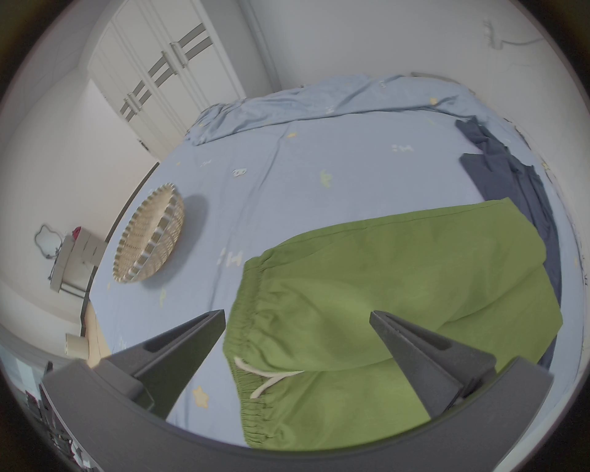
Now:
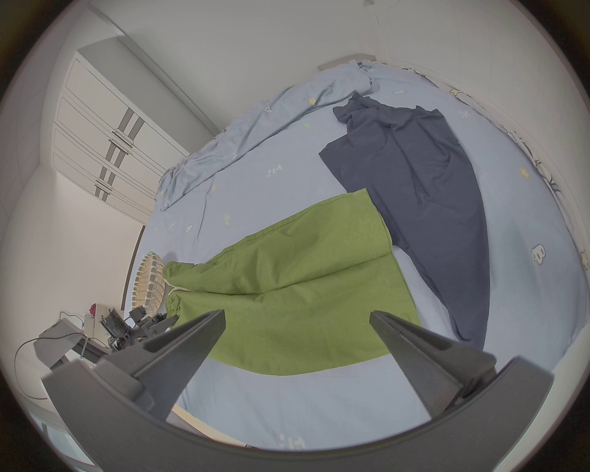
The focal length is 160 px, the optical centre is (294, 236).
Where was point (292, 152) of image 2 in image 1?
[421, 140]
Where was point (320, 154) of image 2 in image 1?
[460, 160]
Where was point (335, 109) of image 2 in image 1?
[458, 122]
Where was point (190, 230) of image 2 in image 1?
[245, 174]
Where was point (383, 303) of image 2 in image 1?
[517, 343]
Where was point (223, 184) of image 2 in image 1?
[310, 135]
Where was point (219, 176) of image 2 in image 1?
[300, 125]
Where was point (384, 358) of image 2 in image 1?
out of view
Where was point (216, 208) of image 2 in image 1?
[299, 159]
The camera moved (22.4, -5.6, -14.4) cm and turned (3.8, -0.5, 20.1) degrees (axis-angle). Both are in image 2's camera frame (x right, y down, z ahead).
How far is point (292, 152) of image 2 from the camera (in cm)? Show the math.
In image 1: (421, 140)
Lens distortion: too large to triangulate
Depth: about 44.8 cm
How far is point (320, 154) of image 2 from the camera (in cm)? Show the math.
In image 1: (460, 160)
Lens distortion: too large to triangulate
Depth: about 38.3 cm
